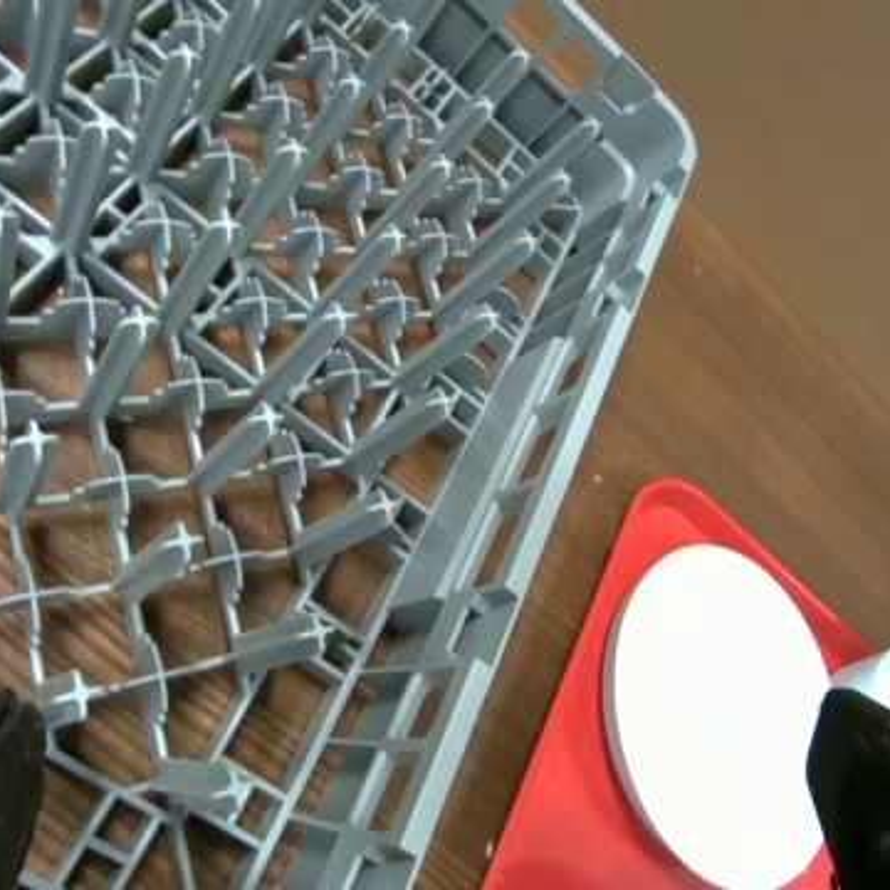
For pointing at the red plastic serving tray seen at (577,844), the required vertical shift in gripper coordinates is down.
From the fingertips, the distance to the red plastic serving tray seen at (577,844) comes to 13.6 inches.
